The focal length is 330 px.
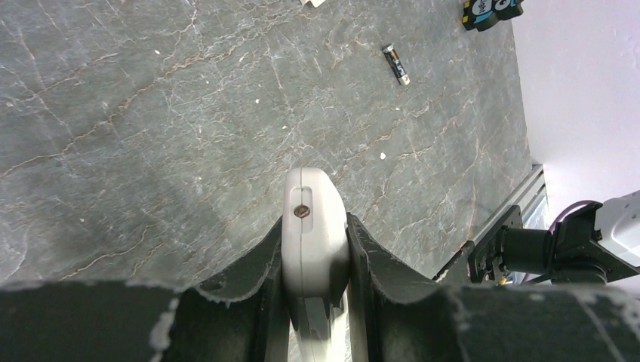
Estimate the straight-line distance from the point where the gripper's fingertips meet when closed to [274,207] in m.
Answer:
0.076

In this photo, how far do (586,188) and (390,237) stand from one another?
1.890 ft

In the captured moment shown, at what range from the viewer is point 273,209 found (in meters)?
0.218

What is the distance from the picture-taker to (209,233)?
187mm

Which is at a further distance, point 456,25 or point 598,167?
point 598,167

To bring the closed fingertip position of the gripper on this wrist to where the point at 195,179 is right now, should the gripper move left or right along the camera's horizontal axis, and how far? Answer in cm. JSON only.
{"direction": "left", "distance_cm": 7.1}

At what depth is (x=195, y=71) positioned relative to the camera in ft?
0.607

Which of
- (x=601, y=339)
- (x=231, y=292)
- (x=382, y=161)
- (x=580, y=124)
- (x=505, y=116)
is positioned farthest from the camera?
(x=580, y=124)

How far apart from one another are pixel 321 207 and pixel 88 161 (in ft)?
0.390

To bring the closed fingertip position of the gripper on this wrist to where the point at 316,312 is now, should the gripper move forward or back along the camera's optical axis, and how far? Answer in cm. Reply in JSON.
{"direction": "back", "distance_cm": 4.7}

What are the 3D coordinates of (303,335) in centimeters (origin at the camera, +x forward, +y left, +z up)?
(11.3, 0.7, -5.4)

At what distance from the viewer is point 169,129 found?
6.85 inches

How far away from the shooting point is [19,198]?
133mm

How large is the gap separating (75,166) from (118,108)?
34 millimetres

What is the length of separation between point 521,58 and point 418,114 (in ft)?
1.442

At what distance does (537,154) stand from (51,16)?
77.9 cm

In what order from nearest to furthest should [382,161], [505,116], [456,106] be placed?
[382,161] → [456,106] → [505,116]

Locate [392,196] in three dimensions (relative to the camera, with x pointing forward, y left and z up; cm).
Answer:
(31.1, -6.4, -1.5)

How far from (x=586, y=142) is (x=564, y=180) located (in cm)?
8.6

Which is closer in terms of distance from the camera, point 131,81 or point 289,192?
point 289,192

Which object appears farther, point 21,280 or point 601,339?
point 21,280

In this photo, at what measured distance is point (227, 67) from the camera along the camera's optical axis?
199 millimetres

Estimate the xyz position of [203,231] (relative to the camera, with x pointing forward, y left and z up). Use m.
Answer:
(0.184, 0.069, -0.029)

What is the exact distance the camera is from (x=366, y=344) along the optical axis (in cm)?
7.4

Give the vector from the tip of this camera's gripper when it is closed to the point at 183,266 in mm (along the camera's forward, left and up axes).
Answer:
(27, 75, -27)

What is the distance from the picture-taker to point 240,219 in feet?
0.659

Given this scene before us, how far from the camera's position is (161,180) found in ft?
0.559
